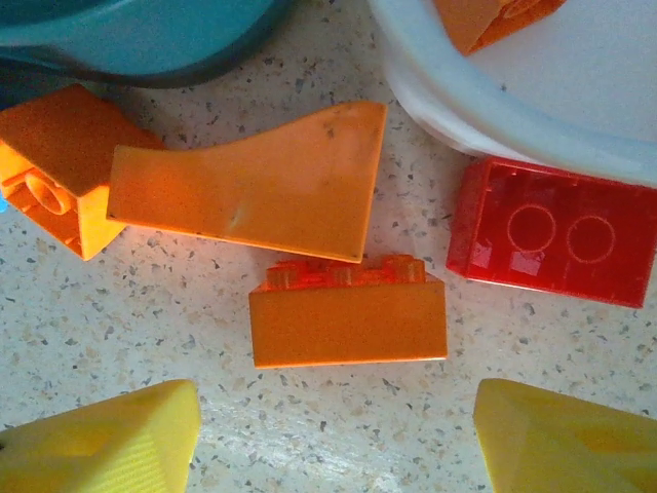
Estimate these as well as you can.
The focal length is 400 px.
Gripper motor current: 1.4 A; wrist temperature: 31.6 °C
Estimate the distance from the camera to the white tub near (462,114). Looks like 63 millimetres.
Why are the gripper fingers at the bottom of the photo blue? The gripper fingers at the bottom of the photo are yellow, not blue.
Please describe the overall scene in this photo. Several orange toy bricks and a red one lie on a pale, speckled surface. Parts of a teal object and a white container are visible along the top, and the container holds another orange piece. Two yellow gripper fingers extend into view from the bottom corners.
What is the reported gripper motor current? The reported gripper motor current is 1.4 A.
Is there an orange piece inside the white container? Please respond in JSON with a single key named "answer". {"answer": "yes"}
